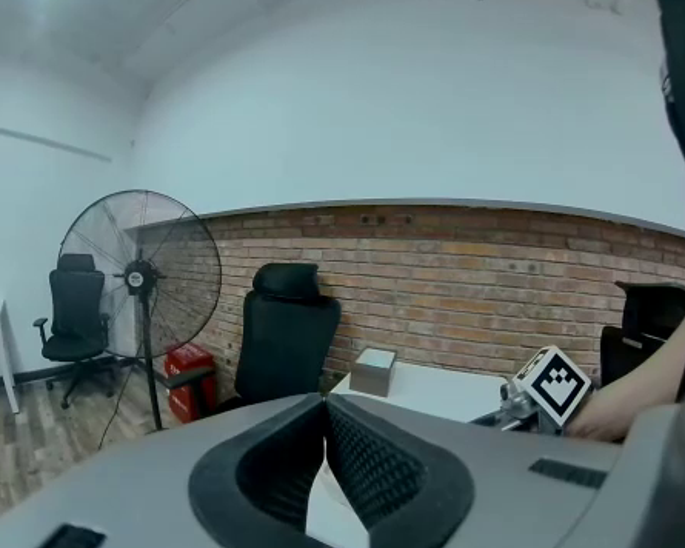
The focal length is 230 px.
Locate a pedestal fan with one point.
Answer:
(142, 284)

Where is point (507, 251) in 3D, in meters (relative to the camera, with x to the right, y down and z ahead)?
(0.668, -0.091, 0.848)

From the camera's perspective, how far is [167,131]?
1.425 metres

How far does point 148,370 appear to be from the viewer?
904 millimetres

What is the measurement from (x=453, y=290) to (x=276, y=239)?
89.5 cm

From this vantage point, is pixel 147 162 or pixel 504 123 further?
pixel 147 162

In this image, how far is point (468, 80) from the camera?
75.1 centimetres

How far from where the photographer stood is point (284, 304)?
1051 mm

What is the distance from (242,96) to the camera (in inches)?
45.17

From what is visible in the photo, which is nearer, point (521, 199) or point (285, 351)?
point (521, 199)

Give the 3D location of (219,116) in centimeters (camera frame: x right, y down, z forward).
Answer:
(-77.2, -102.6, 120.8)

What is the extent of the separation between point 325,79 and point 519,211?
1.080 metres

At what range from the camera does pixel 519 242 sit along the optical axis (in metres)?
0.830

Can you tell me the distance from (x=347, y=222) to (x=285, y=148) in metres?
0.479

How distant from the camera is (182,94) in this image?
138.2cm

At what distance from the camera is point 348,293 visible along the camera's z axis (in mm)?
1070

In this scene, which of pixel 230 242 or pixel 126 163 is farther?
pixel 126 163

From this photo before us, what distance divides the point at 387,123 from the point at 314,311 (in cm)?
86.3
